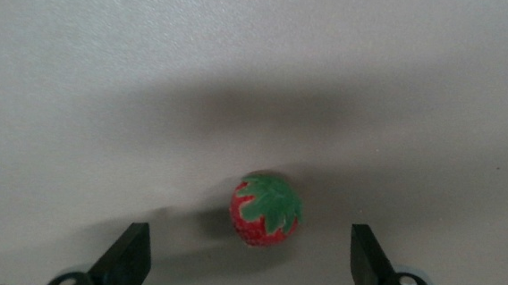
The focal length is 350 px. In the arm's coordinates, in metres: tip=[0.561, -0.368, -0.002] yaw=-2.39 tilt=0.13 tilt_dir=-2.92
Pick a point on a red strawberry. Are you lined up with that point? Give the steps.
Red strawberry: at (265, 205)
Spot straight below the gripper: (251, 232)
Gap right in the image ≈ 0.005 m
Gap up in the image ≈ 0.021 m
Image right, in the arm's axes = (cos(yaw), sin(yaw)) = (cos(-2.39), sin(-2.39)) = (-0.731, -0.683)
Image up, in the arm's axes = (-sin(yaw), cos(yaw)) = (0.683, -0.731)
Move = gap right * image right + gap up * image up = 0.005 * (-0.731, -0.683) + 0.021 * (0.683, -0.731) = (0.011, -0.019) m
Target = tip + move = (0.561, -0.368) + (0.011, -0.019) = (0.572, -0.387) m
Distance to move = sqrt(0.011^2 + (-0.019)^2) = 0.022 m
Lined up (within 0.02 m)? 0.022 >= 0.02, so no
